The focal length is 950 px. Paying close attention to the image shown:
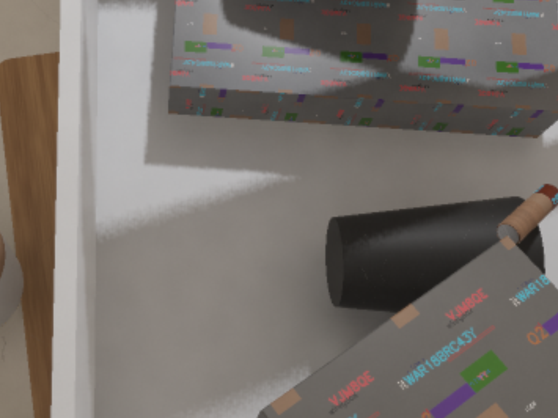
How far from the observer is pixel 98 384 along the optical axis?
59.1 cm

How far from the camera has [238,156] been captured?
643mm

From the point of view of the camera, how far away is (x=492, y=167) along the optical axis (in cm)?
66.4

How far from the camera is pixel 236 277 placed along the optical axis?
62.1 cm

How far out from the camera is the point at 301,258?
2.066 feet

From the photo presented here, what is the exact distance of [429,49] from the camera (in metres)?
0.626

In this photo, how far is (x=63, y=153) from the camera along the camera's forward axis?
1.493ft

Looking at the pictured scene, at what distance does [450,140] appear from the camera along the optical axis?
66.5 cm
